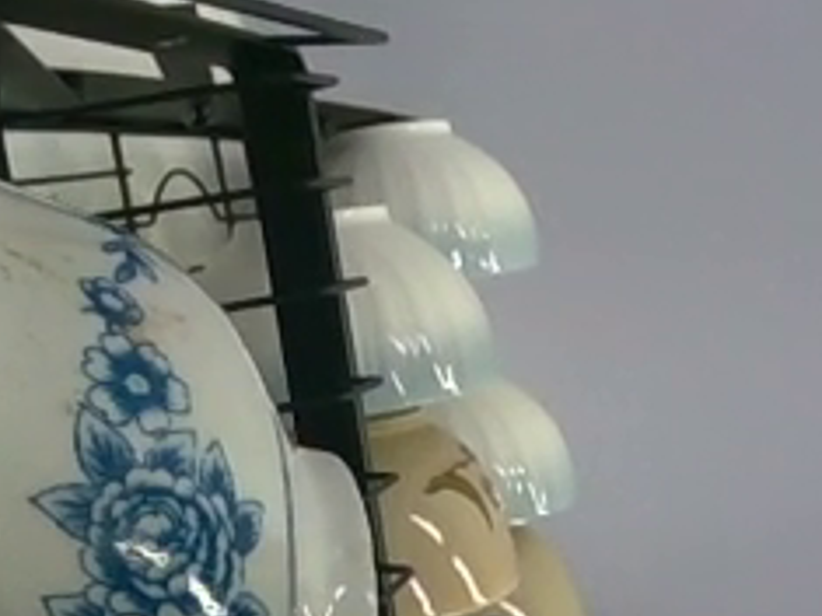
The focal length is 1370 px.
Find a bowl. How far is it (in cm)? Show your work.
Position in the image: (414, 166)
Endpoints: (343, 130), (537, 248)
Size in the image = √((537 - 343)² + (248 - 130)²) = 227 px
Physical size ≈ 9.5 cm
Distance = focal length × physical size / size in the image = 1370 × 9.5 / 227 = 57.3 cm
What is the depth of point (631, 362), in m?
0.849
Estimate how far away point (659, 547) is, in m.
1.039
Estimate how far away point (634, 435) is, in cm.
91.7
